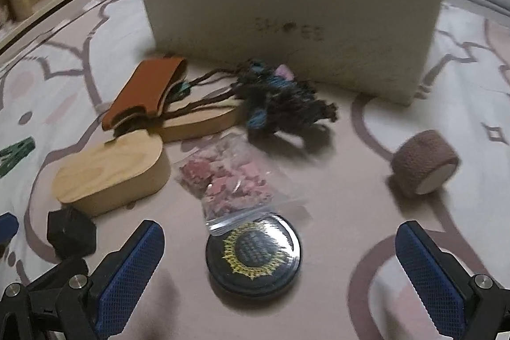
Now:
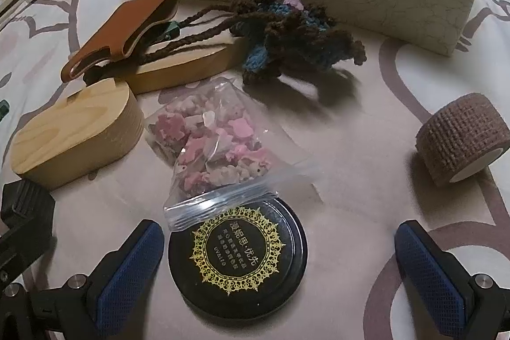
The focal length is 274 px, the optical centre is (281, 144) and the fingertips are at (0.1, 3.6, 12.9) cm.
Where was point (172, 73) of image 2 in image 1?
[193, 128]
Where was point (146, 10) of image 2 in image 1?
[166, 73]
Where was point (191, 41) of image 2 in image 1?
[206, 103]
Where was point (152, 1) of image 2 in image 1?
[170, 65]
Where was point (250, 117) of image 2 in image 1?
[256, 162]
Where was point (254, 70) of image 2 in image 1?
[256, 128]
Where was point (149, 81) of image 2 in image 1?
[173, 133]
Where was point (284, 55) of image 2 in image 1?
[279, 117]
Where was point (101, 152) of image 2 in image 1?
[139, 188]
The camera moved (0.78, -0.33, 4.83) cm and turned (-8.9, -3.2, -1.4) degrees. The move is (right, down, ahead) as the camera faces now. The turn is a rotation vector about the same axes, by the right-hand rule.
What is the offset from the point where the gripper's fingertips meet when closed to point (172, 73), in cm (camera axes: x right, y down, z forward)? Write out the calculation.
Same point in image 1: (193, 128)
Lens distortion: too large to triangulate
Depth by eye ~ 14.0 cm
Right of the camera ~ -6.0 cm
Down from the camera ~ -3.9 cm
From the fingertips = (right, down, depth) - fingertips = (-6.0, -3.9, 14.0) - (0.1, 3.6, 12.9) = (-6.1, -7.5, 1.1) cm
Between the fingers? no
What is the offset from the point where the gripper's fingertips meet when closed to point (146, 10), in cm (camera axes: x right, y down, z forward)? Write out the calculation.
Same point in image 1: (166, 73)
Lens distortion: too large to triangulate
Depth by eye ~ 14.7 cm
Right of the camera ~ -8.8 cm
Down from the camera ~ -8.7 cm
From the fingertips = (right, down, depth) - fingertips = (-8.8, -8.7, 14.7) - (0.1, 3.6, 12.9) = (-8.9, -12.3, 1.8) cm
Between the fingers? no
